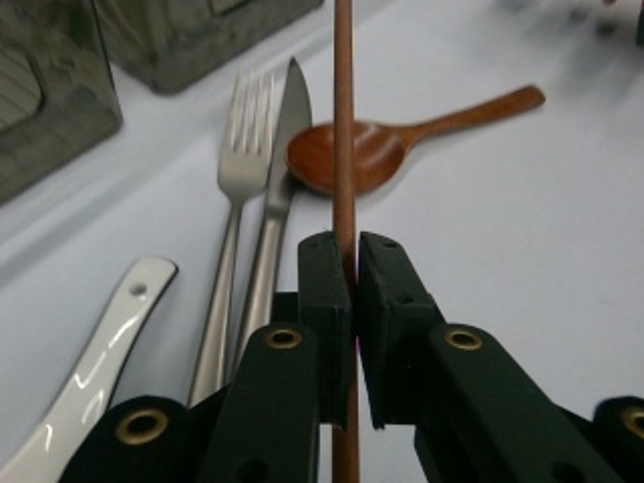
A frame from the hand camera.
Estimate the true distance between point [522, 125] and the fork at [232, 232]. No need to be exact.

191 millimetres

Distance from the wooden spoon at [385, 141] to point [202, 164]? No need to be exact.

89 millimetres

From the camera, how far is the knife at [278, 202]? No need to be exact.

198 millimetres

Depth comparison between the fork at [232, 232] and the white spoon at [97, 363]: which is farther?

the fork

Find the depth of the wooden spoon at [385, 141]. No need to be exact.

213 millimetres

